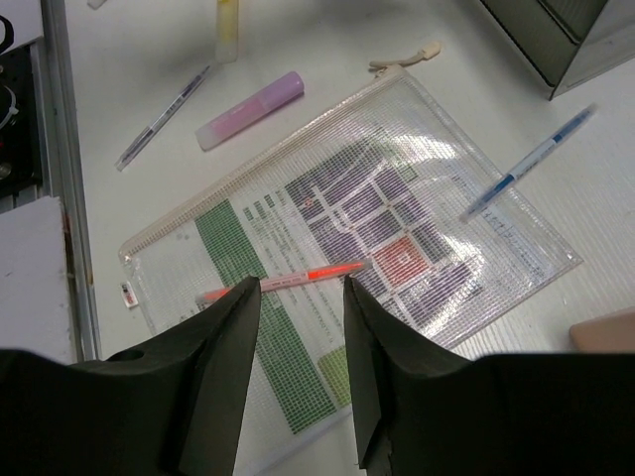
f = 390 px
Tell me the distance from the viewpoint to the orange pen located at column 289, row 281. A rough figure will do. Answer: 32cm
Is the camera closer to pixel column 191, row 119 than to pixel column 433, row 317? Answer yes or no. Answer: No
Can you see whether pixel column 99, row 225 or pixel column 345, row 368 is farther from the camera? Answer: Pixel column 99, row 225
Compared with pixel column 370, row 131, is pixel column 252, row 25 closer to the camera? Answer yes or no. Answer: No
